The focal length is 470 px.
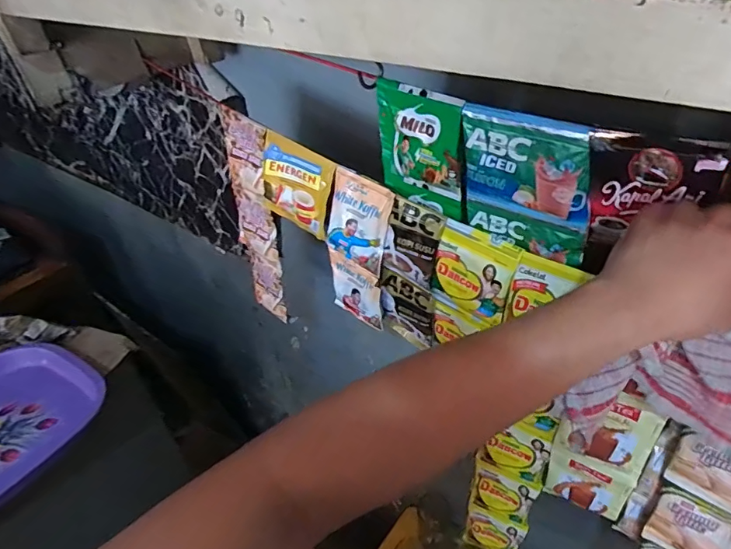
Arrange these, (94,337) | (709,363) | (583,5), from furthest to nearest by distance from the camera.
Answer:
(94,337), (709,363), (583,5)

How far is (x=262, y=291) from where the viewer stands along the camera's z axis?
0.77 metres

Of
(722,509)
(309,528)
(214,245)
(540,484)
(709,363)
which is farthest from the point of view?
(214,245)

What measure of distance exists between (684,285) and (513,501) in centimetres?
47.9

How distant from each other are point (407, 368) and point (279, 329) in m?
0.90

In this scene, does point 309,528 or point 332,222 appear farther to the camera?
point 332,222

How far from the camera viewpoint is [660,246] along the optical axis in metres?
0.29

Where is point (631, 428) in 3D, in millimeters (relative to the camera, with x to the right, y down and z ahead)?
(265, 153, 447)

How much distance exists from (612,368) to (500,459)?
0.30 metres

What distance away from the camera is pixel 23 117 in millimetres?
1568

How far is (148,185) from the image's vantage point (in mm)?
1231

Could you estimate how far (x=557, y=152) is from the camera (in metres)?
0.35

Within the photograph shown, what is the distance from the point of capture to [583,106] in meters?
0.50

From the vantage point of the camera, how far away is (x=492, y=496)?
66.2 cm

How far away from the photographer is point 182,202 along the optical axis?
3.772 ft

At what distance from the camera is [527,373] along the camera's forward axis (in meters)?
0.29

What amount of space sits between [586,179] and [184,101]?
31.62 inches

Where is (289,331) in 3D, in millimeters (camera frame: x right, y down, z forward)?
(-178, 137, 1161)

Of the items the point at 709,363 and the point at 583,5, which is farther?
the point at 709,363

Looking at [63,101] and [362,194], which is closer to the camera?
[362,194]

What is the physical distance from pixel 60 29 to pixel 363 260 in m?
0.43

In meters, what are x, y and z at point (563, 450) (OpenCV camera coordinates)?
(0.230, 0.204, 0.527)

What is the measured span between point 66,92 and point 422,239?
476 mm
